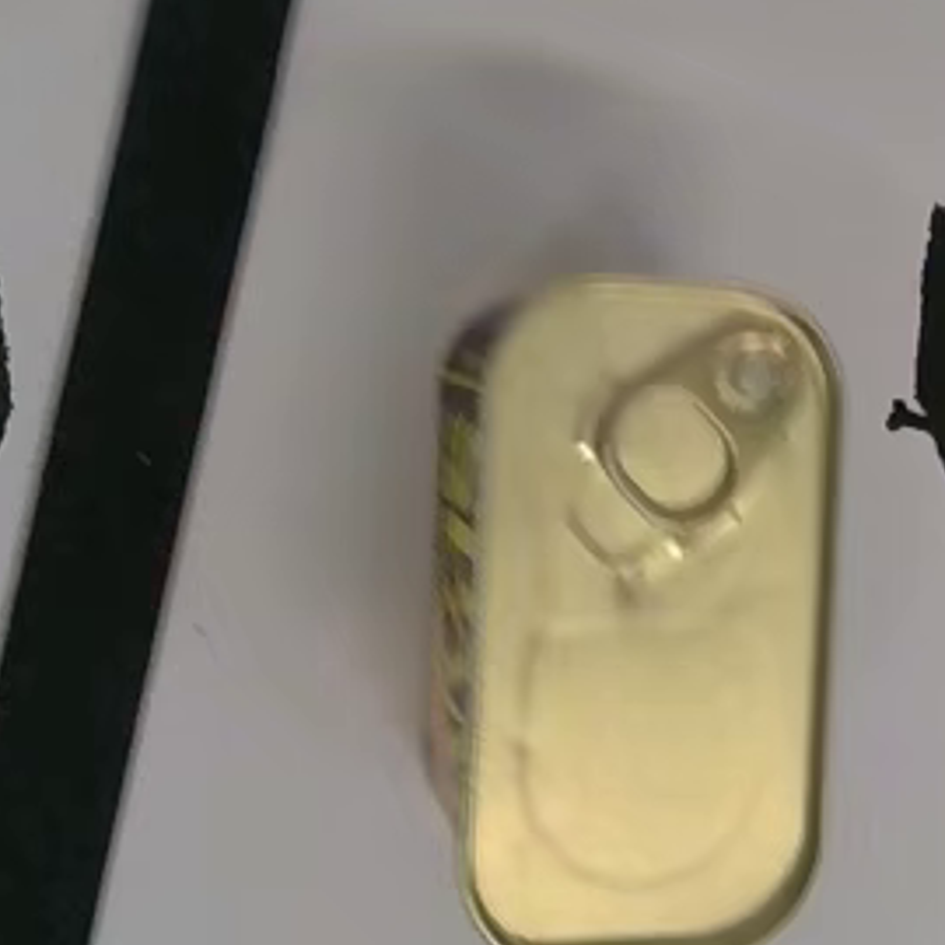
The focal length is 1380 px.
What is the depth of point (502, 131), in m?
0.245
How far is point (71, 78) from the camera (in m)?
0.229
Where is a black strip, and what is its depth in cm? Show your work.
Location: (166, 253)
Endpoints: (93, 258), (229, 289)
Size in the image = sqrt((229 - 93)**2 + (289 - 258)**2) = 139 px
Real size ~ 2.3 cm
Depth = focal length * real size / size in the image = 1380 * 2.3 / 139 = 22.8 cm
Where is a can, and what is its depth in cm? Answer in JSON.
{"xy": [638, 428], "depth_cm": 20.4}
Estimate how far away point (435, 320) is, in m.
0.241
